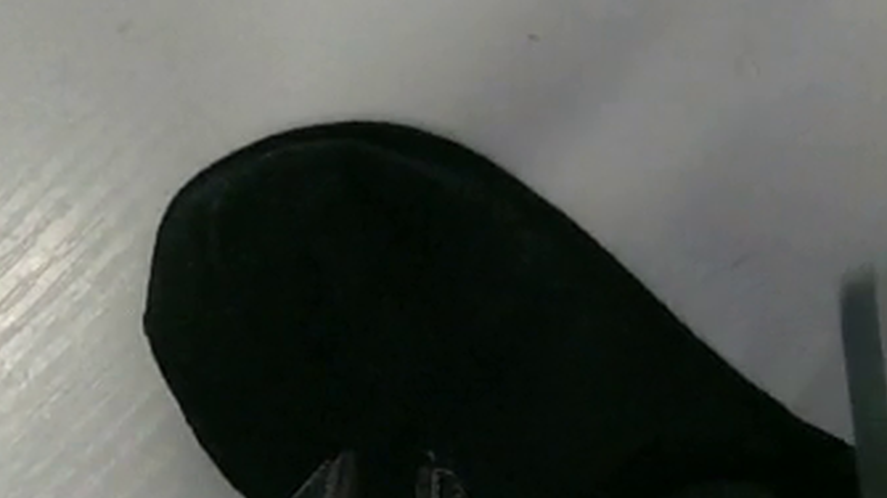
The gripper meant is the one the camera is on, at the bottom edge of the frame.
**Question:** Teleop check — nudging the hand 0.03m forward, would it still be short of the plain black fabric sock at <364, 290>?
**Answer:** yes

